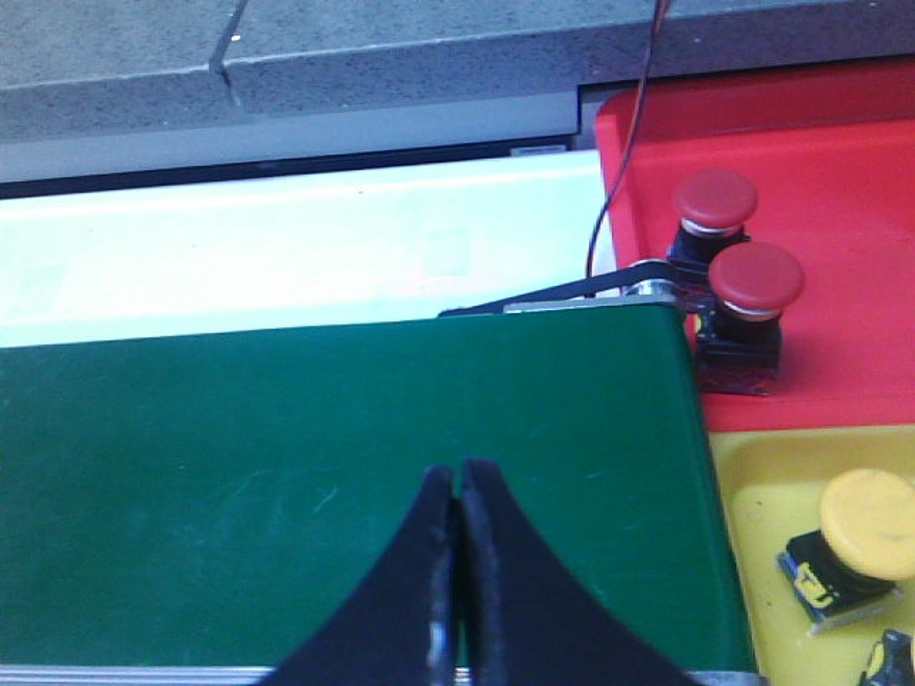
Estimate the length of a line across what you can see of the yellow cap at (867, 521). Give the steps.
Actual size ≈ 3.6 cm
Edge pixels: (867, 469), (867, 575)
Size in the image = 575 − 469 = 106 px
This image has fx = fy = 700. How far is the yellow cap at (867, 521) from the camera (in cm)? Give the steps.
Depth = focal length × actual size ÷ size in the image = 700 × 3.6 ÷ 106 = 23.8 cm
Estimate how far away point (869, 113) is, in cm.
45.4
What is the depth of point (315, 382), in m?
0.312
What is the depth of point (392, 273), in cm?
44.5
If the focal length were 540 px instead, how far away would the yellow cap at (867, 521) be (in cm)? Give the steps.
Depth = focal length × actual size ÷ size in the image = 540 × 3.6 ÷ 106 = 18.3 cm
